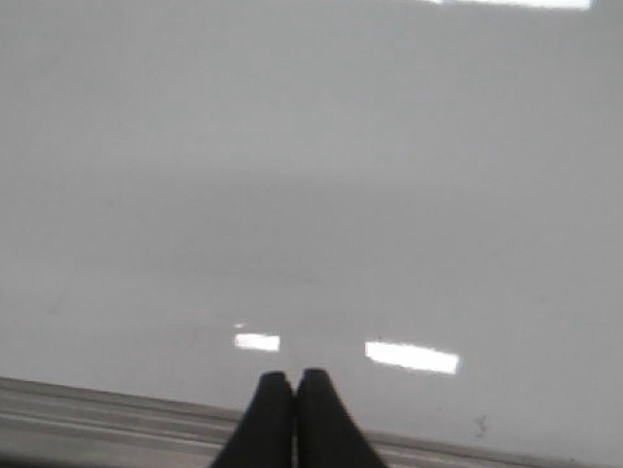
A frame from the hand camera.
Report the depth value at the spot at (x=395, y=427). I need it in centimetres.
Its depth is about 16 centimetres.
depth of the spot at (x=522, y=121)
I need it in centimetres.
Depth: 17 centimetres.
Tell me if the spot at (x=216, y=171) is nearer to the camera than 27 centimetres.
Yes
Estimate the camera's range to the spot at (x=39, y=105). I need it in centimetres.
The camera is 17 centimetres from the spot at (x=39, y=105).
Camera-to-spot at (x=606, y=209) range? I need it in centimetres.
17 centimetres or so.
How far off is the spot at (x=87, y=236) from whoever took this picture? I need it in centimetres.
That's 16 centimetres.
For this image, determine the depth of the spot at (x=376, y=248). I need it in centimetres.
16 centimetres.
